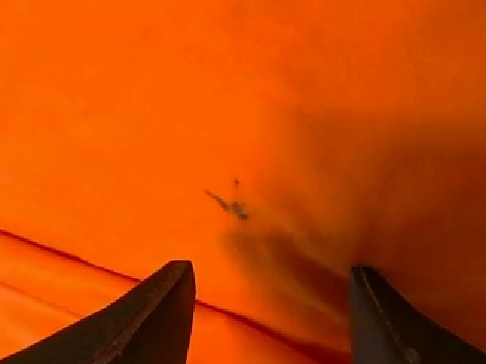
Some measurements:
Q1. I need to center on the cloth at x=458, y=73. Shift left or right?
A1. right

Q2. Going 0.02 m along the direction the fingers point: short of the cloth at x=458, y=73 still? Write 1 for yes and 0 for no.
A2. 0

